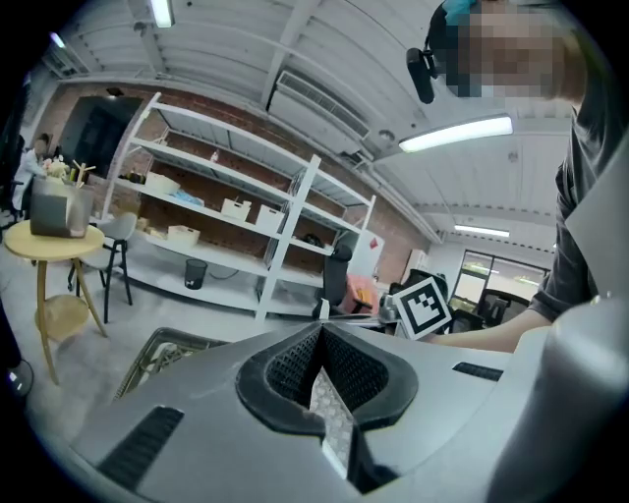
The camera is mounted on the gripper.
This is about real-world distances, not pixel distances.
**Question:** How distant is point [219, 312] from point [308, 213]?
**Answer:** 1629mm.

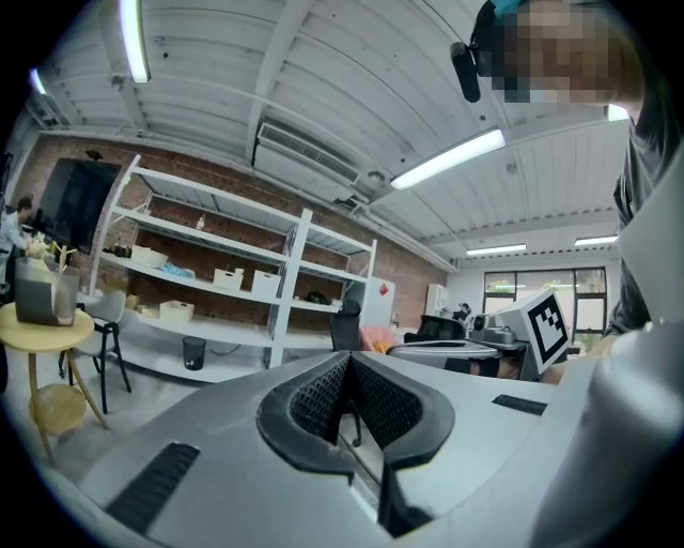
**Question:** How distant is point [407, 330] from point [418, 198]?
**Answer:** 2600mm.

